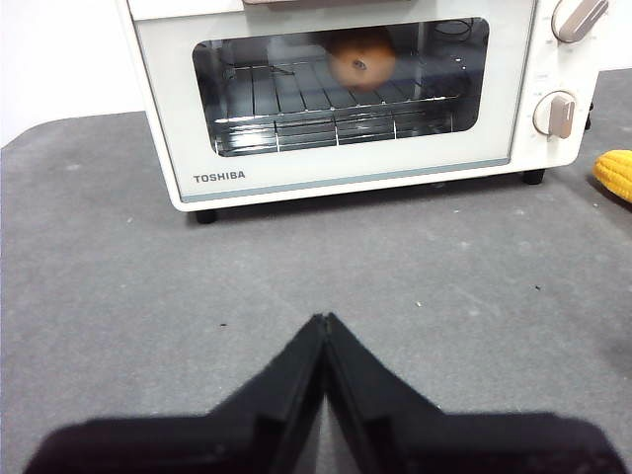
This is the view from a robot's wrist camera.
So is pixel [396, 321] further from the camera than 700 mm, would you say?
1: Yes
2: No
Answer: 2
From where this photo was taken, how far away is pixel [522, 303]?
1: 649 mm
2: 301 mm
Answer: 2
Pixel [166, 35] and pixel [102, 143]: which is further from the camera?
1: pixel [102, 143]
2: pixel [166, 35]
Answer: 1
Checking: how far is pixel [164, 411] from my camera right now?
1: 457 mm
2: 248 mm
Answer: 2
